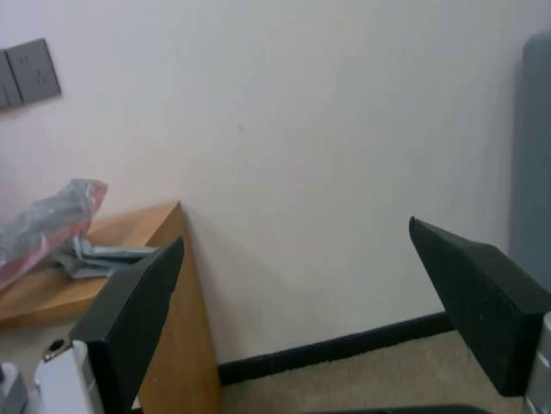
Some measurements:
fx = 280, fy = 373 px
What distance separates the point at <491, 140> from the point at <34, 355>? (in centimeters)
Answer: 97.8 cm.
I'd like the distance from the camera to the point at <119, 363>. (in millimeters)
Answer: 75 mm.
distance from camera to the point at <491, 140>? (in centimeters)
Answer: 69.0 cm.
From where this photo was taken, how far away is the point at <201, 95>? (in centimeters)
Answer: 64.5 cm.
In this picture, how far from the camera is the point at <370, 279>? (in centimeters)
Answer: 76.7 cm.
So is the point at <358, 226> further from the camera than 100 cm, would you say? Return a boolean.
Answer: False
